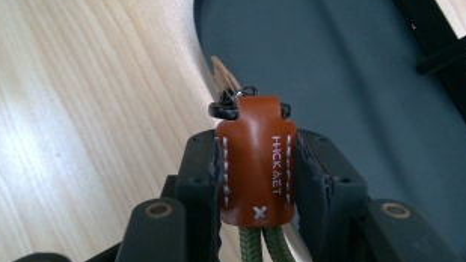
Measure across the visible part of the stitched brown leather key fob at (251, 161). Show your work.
Actual span: about 1.9 cm
Endpoints: (222, 161), (293, 161)
Span in pixels = 293 - 222 = 71 px
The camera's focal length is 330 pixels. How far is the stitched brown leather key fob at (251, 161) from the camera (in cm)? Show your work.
Depth = focal length * actual span / span in pixels = 330 * 1.9 / 71 = 8.8 cm
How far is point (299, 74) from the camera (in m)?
0.246
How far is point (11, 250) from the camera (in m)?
0.240
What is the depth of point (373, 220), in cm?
6.6
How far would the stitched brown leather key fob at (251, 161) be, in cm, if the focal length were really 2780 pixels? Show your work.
Depth = focal length * actual span / span in pixels = 2780 * 1.9 / 71 = 74.4 cm
